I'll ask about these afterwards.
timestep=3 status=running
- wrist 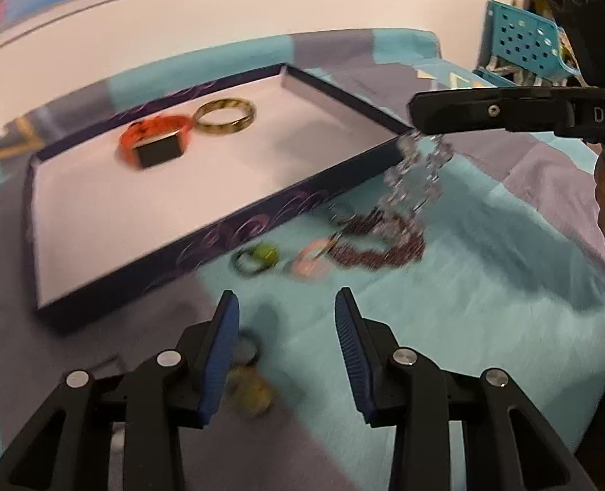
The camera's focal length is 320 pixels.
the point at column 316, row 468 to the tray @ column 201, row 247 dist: 13.0 centimetres
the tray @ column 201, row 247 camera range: 17.0 centimetres
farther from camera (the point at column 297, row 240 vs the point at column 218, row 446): the point at column 297, row 240
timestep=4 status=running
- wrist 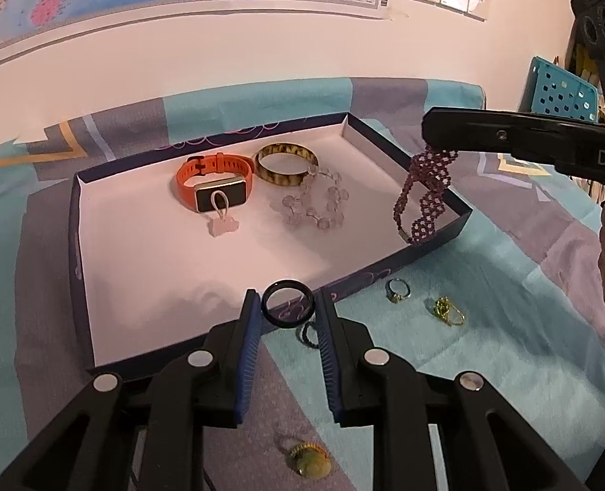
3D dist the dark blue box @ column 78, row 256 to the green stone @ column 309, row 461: 18.8 centimetres
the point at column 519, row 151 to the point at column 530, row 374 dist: 16.9 centimetres
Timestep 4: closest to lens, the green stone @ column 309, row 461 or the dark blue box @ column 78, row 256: the green stone
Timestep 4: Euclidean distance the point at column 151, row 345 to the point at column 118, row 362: 3.7 centimetres
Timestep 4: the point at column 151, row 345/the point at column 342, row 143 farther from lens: the point at column 342, row 143
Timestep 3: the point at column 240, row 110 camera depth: 29.7 centimetres
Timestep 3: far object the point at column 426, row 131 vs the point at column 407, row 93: the point at column 407, row 93
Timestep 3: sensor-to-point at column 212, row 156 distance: 24.8 centimetres
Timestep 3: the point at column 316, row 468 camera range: 11.8 centimetres
